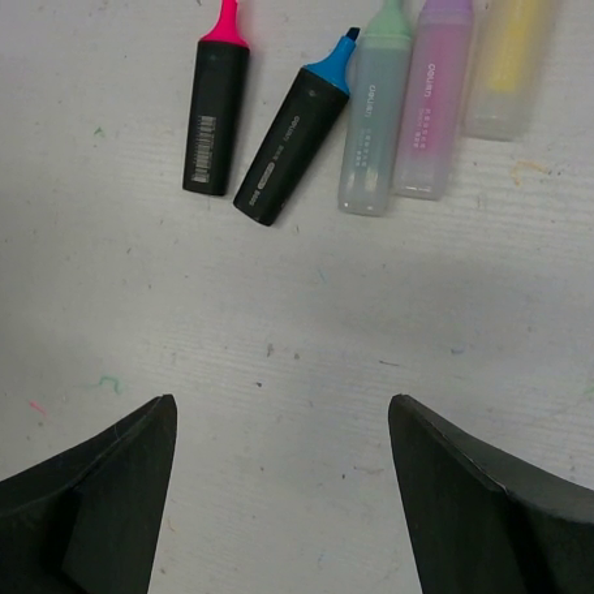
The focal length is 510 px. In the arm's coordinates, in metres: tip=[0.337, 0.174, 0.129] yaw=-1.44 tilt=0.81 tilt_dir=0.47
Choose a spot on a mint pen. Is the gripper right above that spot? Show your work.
Mint pen: pixel (384, 48)
Going straight down, the gripper lands at: (359, 329)
Offset right in the picture ≈ 0.012 m
Offset up in the picture ≈ 0.128 m
Picture right, in the arm's axes = (cos(yaw), sin(yaw)) = (cos(-1.44), sin(-1.44)) = (0.130, -0.991)
Picture up, in the arm's axes = (-sin(yaw), cos(yaw)) = (0.991, 0.130)
Move = offset right × picture right + offset up × picture up = 0.012 × (0.130, -0.991) + 0.128 × (0.991, 0.130) = (0.128, 0.005) m
New position = tip + move = (0.337, 0.174) + (0.128, 0.005) = (0.465, 0.179) m
Length of the move = √(0.128² + 0.005²) = 0.128 m
Lined up (within 0.02 m)? 0.128 ≥ 0.02, so no
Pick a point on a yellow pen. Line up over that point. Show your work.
Yellow pen: pixel (517, 25)
Going straight down, the gripper lands at: (359, 329)
Offset right in the picture ≈ 0.066 m
Offset up in the picture ≈ 0.131 m
Picture right, in the arm's axes = (cos(yaw), sin(yaw)) = (cos(-1.44), sin(-1.44)) = (0.130, -0.991)
Picture up, in the arm's axes = (-sin(yaw), cos(yaw)) = (0.991, 0.130)
Move = offset right × picture right + offset up × picture up = 0.066 × (0.130, -0.991) + 0.131 × (0.991, 0.130) = (0.138, -0.048) m
New position = tip + move = (0.337, 0.174) + (0.138, -0.048) = (0.475, 0.126) m
Length of the move = √(0.138² + (-0.048)²) = 0.146 m
Lined up before moving (within 0.02 m)? 0.146 ≥ 0.02, so no
